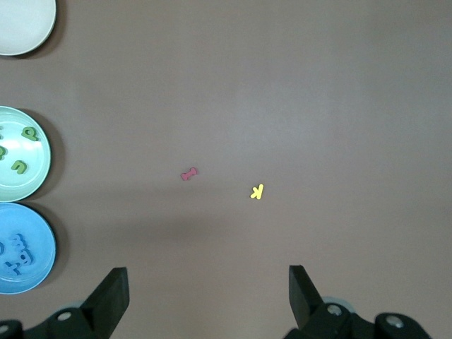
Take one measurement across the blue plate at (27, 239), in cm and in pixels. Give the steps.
Actual span ≈ 17.5 cm
Edges: (27, 207), (27, 289)
Apparent span = 289 − 207 = 82 px
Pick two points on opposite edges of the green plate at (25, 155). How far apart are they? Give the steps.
Actual span ≈ 17.4 cm
Edges: (25, 114), (25, 197)
Apparent span = 197 − 114 = 83 px
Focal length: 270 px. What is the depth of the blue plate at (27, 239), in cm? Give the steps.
Distance from the camera = focal length × actual span ÷ apparent span = 270 × 17.5 ÷ 82 = 57.6 cm
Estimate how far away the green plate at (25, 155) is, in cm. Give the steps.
Distance from the camera = focal length × actual span ÷ apparent span = 270 × 17.4 ÷ 83 = 56.6 cm
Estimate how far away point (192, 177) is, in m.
0.591
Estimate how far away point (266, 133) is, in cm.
58.7
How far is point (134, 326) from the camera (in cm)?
61.4
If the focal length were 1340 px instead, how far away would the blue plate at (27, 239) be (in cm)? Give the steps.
Distance from the camera = focal length × actual span ÷ apparent span = 1340 × 17.5 ÷ 82 = 286.0 cm
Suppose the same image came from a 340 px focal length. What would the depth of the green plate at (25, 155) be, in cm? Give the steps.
Distance from the camera = focal length × actual span ÷ apparent span = 340 × 17.4 ÷ 83 = 71.3 cm
